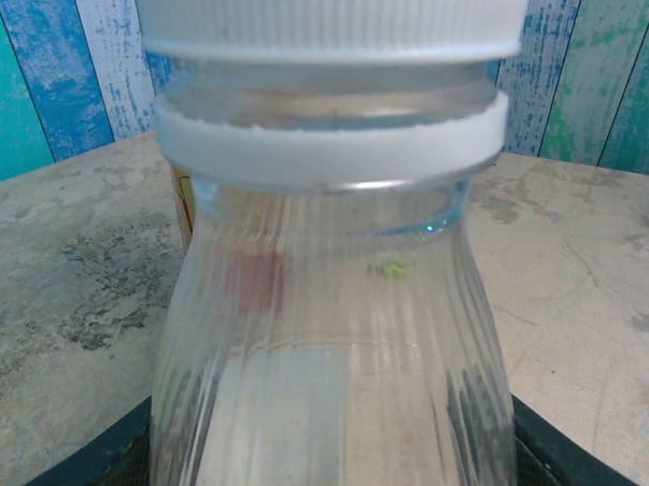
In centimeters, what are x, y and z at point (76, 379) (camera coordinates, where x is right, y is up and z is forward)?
(-14.6, -8.0, 24.7)

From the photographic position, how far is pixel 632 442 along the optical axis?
213 mm

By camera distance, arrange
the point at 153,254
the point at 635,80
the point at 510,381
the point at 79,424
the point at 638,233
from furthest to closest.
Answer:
1. the point at 635,80
2. the point at 638,233
3. the point at 153,254
4. the point at 510,381
5. the point at 79,424

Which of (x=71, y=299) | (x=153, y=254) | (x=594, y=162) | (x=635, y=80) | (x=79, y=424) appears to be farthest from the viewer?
(x=594, y=162)

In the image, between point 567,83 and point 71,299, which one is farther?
point 567,83

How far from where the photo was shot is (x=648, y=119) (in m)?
0.550

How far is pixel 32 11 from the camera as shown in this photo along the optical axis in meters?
0.499

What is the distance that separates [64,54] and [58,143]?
114 millimetres

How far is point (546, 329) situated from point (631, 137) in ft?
1.445

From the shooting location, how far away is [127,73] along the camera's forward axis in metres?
0.626

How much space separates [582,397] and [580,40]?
503 mm

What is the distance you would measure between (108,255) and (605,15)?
634 mm

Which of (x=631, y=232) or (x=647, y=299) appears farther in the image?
(x=631, y=232)

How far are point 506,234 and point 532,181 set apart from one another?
151 millimetres

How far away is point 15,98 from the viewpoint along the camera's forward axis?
1.645ft

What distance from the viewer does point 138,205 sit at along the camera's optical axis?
437mm

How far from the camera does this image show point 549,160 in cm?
56.6

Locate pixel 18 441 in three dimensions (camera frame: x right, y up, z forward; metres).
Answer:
(-0.156, -0.101, 0.212)

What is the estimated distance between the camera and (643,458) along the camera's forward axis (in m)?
0.206

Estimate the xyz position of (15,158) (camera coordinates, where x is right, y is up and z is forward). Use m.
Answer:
(-0.380, 0.104, 0.515)

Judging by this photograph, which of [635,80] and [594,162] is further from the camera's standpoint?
[594,162]

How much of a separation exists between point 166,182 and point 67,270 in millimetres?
178

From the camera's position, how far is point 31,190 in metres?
0.468
